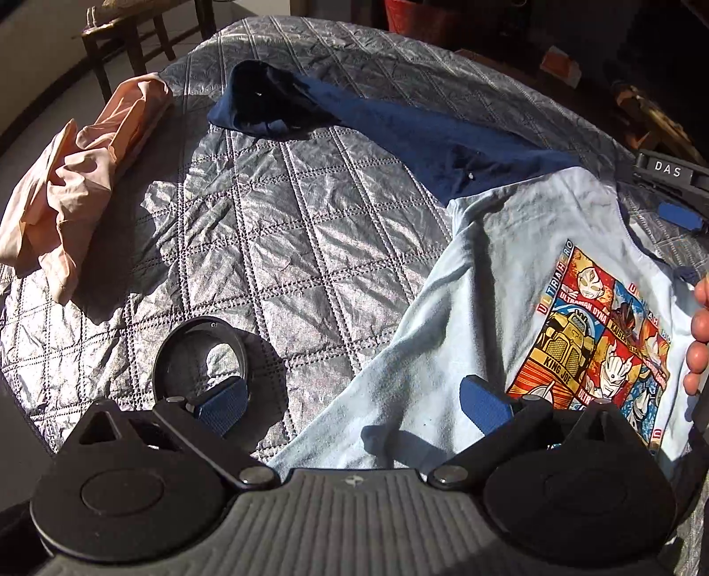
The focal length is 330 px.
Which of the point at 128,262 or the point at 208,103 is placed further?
the point at 208,103

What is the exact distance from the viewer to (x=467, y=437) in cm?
18.0

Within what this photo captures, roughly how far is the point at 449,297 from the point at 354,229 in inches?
3.31

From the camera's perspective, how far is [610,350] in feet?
0.682

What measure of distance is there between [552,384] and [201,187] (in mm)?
316

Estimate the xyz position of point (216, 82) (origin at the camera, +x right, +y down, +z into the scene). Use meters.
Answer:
(-0.172, -0.277, 0.327)

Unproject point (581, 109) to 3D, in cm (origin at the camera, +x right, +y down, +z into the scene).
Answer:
(63.3, -52.8, 63.0)

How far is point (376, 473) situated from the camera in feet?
0.203

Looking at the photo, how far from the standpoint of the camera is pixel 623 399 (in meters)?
0.190

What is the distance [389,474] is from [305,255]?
18.6cm

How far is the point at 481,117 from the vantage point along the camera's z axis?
318 millimetres

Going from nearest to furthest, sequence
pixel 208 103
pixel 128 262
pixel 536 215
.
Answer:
pixel 128 262 → pixel 536 215 → pixel 208 103

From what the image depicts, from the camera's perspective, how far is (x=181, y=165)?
262 mm

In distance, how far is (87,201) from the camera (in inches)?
7.83

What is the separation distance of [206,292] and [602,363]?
1.011 ft

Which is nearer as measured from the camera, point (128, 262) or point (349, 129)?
point (128, 262)

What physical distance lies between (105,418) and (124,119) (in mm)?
308

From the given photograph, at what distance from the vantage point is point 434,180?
0.260m

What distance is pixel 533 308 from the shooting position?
0.223 meters

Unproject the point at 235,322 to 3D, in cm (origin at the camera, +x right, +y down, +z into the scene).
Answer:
(-7.6, 1.5, 20.7)

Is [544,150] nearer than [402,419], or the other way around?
[402,419]

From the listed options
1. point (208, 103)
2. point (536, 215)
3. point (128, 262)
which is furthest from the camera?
point (208, 103)

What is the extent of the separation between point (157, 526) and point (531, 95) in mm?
546
